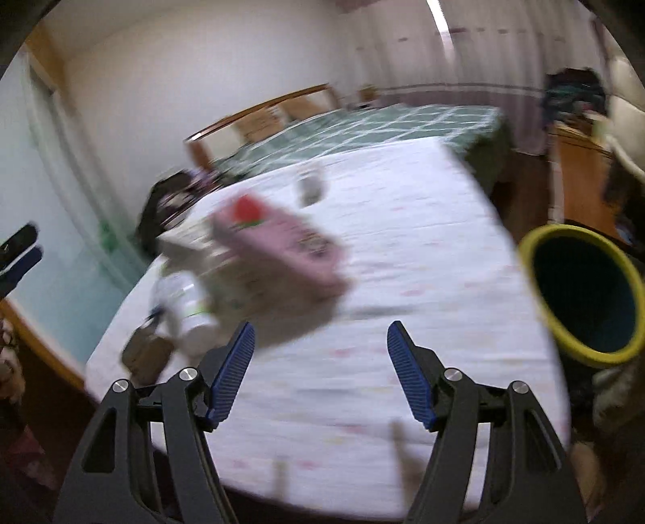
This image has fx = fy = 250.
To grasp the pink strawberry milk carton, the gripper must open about 5.4 centimetres.
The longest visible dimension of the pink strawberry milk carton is 13.5 centimetres.
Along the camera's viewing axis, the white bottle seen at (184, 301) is 22.1 centimetres out.
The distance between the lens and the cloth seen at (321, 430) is 13.5 centimetres.
